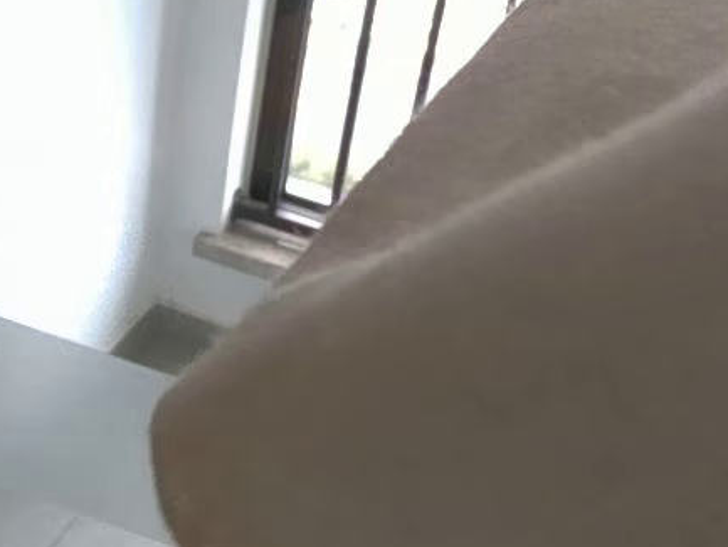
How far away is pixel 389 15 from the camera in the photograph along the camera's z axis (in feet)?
6.27

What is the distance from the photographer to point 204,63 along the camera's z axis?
1945mm

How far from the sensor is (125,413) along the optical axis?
33.7cm

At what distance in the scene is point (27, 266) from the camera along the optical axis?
68.08 inches

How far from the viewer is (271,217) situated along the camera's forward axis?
215.0 centimetres

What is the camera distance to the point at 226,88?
1958mm

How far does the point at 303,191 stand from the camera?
84.34 inches

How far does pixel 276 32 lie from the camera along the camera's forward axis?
2.00m
